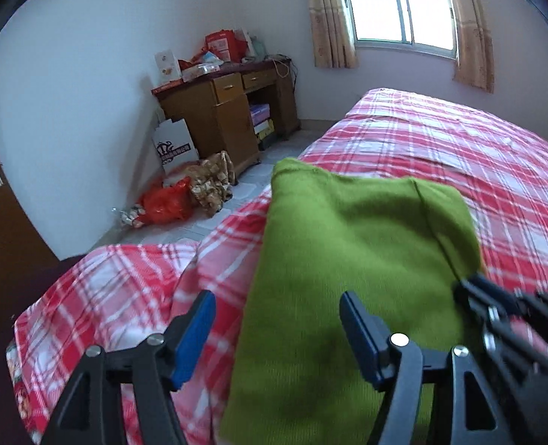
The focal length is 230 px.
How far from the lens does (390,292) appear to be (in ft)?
0.425

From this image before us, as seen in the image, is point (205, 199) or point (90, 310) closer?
point (90, 310)

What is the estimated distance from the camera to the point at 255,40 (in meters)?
1.718

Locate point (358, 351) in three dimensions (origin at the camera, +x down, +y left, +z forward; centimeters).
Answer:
(5.2, -3.5, 7.8)

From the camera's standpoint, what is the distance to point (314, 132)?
217.1 centimetres

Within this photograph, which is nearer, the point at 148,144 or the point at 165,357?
the point at 165,357

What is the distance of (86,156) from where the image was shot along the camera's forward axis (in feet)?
3.405

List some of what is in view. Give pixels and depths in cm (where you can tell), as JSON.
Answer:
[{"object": "red sack", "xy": [166, 204], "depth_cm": 133.6}, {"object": "wooden desk", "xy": [226, 107], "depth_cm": 132.2}, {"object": "red plaid bed", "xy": [469, 148]}, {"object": "green knit garment", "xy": [357, 264], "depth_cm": 14.8}]

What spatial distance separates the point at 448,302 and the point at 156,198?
1.550 metres

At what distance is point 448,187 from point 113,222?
171.6 centimetres

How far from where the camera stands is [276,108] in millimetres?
1882

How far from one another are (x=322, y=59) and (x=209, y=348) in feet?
7.146

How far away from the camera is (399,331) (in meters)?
0.110

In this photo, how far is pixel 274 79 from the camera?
1.693 m

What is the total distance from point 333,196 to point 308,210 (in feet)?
0.152

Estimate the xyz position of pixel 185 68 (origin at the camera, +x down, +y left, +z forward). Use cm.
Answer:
(-119.2, 67.2, 137.3)

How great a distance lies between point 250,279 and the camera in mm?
204

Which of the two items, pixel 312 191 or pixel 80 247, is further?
pixel 80 247
